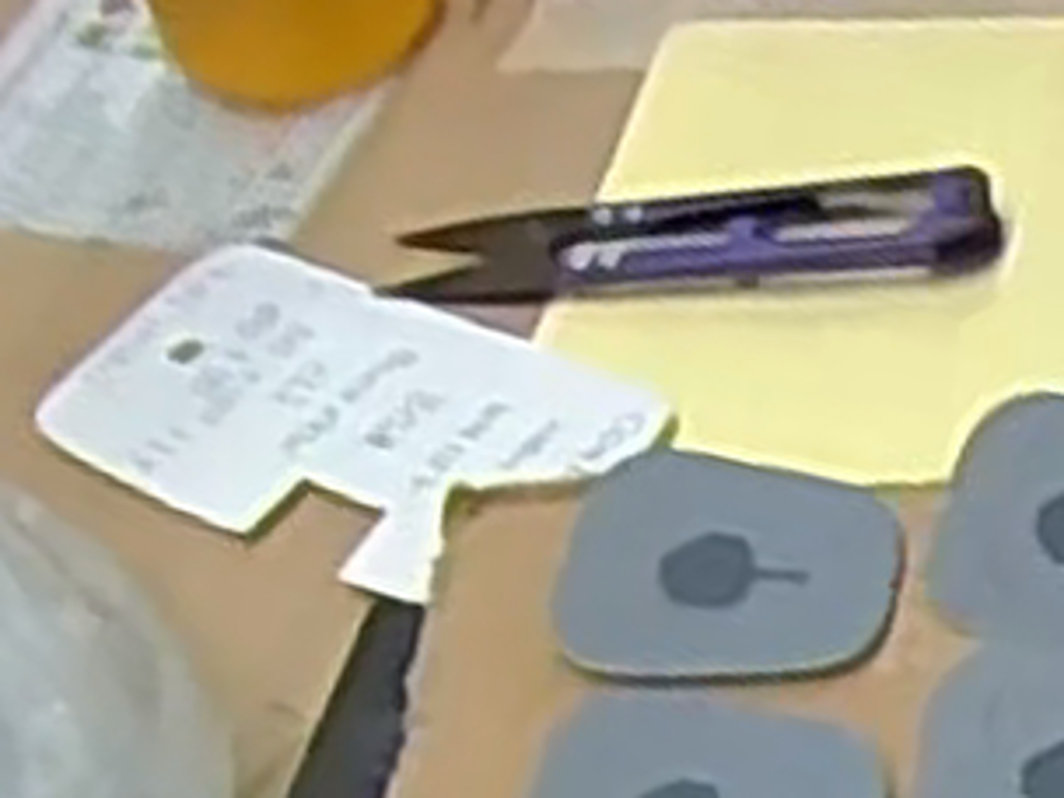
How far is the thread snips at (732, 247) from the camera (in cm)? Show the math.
Endpoints: (389, 286), (1005, 239)
True size ≈ 10.0 cm
Size in the image = √((1005 − 389)² + (286 − 239)²) = 618 px
Focal length ≈ 2720 px
Distance = focal length × true size / size in the image = 2720 × 10.0 / 618 = 44.0 cm
